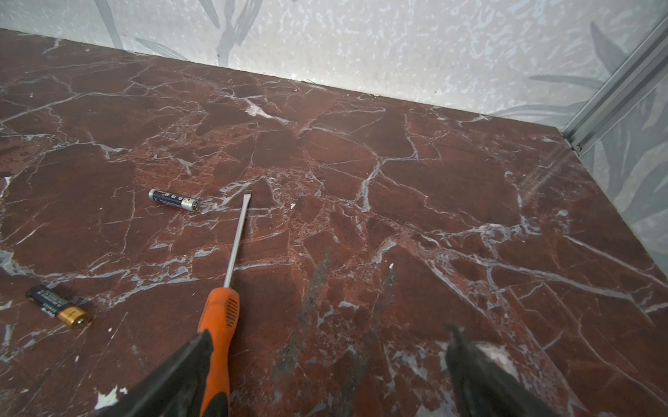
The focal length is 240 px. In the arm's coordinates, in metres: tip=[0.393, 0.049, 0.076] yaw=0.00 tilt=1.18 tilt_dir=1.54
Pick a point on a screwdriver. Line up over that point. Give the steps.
Screwdriver: at (219, 319)
Where the gripper would land: (315, 374)
Offset right in the image: about -0.059 m
Offset up in the image: about 0.024 m
Image right, in the arm's axes = (cos(yaw), sin(yaw)) = (cos(0.00), sin(0.00)) = (1.000, 0.000)
Image up, in the arm's axes = (-sin(yaw), cos(yaw)) = (0.000, 1.000)
Move = offset right * image right + offset up * image up = -0.059 * (1.000, 0.000) + 0.024 * (0.000, 1.000) = (-0.059, 0.024) m
New position = tip + move = (0.393, 0.049) + (-0.059, 0.024) = (0.334, 0.073) m
Length of the move = sqrt((-0.059)^2 + 0.024^2) = 0.064 m
Lined up to begin with (within 0.02 m)? 0.064 >= 0.02, so no
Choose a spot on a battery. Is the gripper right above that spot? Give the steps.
Battery: at (165, 197)
Where the gripper would land: (315, 374)
Offset right in the image: about -0.135 m
Offset up in the image: about 0.123 m
Image right, in the arm's axes = (cos(yaw), sin(yaw)) = (cos(0.00), sin(0.00)) = (1.000, 0.000)
Image up, in the arm's axes = (-sin(yaw), cos(yaw)) = (0.000, 1.000)
Move = offset right * image right + offset up * image up = -0.135 * (1.000, 0.000) + 0.123 * (0.000, 1.000) = (-0.135, 0.123) m
New position = tip + move = (0.393, 0.049) + (-0.135, 0.123) = (0.258, 0.172) m
Length of the move = sqrt((-0.135)^2 + 0.123^2) = 0.183 m
Lined up (within 0.02 m)? 0.183 >= 0.02, so no
